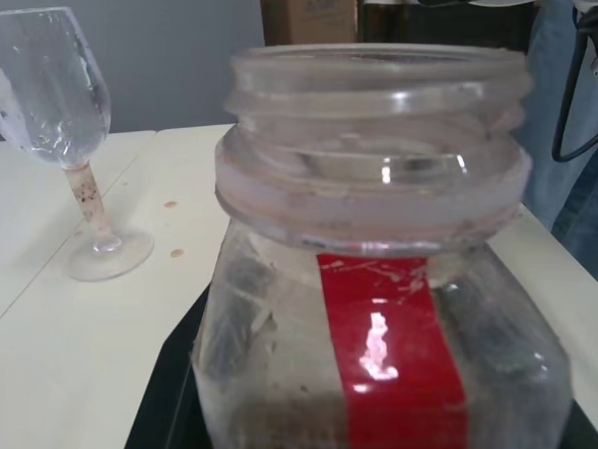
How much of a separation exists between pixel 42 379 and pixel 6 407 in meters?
0.02

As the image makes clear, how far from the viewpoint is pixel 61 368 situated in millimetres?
248

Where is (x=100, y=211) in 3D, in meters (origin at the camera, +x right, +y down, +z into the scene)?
(-0.161, -0.010, 0.324)

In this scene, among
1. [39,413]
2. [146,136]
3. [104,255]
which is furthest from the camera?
[146,136]

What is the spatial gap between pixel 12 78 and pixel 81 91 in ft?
0.12

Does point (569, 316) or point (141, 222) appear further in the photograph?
point (141, 222)

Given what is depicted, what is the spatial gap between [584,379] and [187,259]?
0.913 feet

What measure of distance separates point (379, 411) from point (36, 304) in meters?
0.32

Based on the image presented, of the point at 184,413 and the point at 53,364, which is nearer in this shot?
the point at 184,413

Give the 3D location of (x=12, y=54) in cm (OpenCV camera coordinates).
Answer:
(-16.1, -9.6, 22.3)

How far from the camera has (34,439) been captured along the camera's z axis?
210 millimetres

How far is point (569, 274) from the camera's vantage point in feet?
0.93

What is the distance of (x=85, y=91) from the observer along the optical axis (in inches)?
9.78

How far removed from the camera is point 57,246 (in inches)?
14.39

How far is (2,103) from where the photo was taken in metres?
0.23

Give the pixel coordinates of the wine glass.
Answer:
(52, 86)

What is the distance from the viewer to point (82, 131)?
0.26m

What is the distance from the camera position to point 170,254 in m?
0.34
